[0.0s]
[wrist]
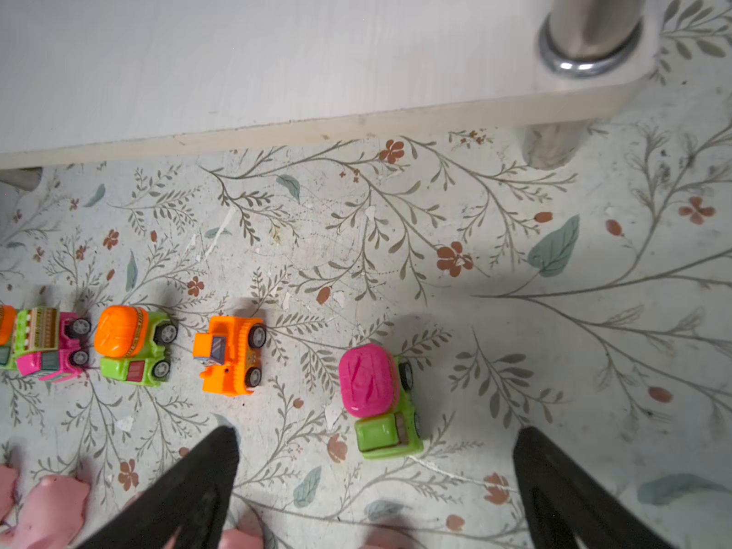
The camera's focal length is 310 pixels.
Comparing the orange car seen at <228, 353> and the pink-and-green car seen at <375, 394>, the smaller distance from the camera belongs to the pink-and-green car.
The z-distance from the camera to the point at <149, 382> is 209 mm.
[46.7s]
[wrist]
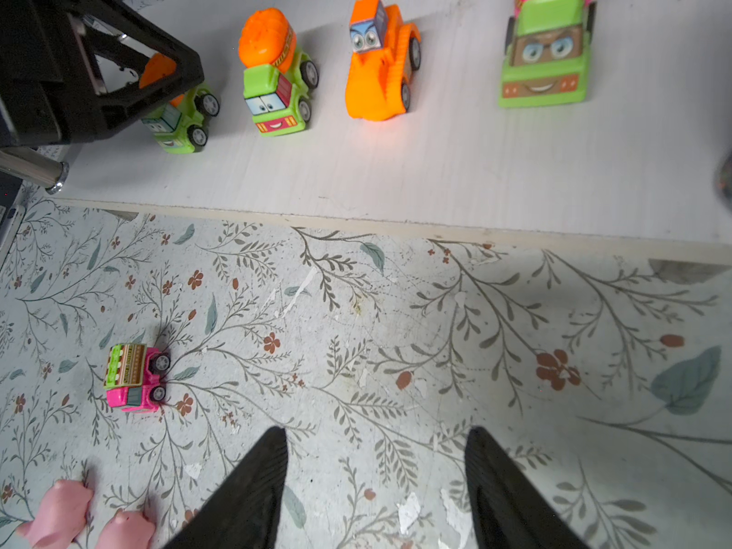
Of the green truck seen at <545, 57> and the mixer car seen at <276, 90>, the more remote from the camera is the mixer car.
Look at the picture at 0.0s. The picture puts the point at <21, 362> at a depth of 227 mm.
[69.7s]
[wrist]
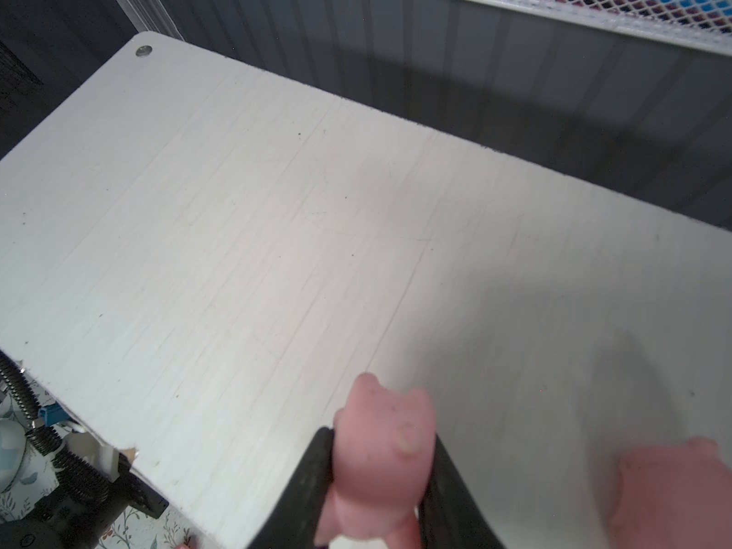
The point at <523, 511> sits 107 mm from the camera.
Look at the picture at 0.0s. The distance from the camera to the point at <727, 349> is 123 mm.
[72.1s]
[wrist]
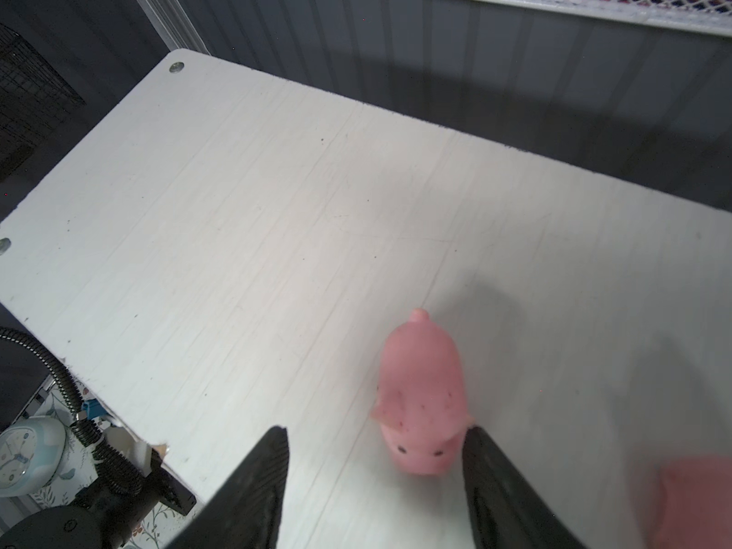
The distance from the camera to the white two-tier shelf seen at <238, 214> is 175 mm.
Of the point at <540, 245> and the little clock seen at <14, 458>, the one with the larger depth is the little clock seen at <14, 458>.
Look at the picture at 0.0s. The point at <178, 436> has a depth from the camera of 209 mm.
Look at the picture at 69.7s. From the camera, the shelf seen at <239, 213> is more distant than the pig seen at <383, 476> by 93 mm.
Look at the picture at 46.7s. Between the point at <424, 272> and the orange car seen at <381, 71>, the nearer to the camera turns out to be the orange car seen at <381, 71>.
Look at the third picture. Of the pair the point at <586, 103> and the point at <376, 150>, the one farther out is the point at <586, 103>.
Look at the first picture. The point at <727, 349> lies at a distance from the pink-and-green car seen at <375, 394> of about 148 mm.
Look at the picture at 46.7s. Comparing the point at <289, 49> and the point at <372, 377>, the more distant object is the point at <372, 377>.
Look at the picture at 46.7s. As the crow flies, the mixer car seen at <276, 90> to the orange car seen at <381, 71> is 55 mm.
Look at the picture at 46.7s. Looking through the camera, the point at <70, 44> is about 127 mm away.
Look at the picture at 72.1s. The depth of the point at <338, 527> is 113 mm.
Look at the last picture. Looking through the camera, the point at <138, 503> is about 290 mm away.
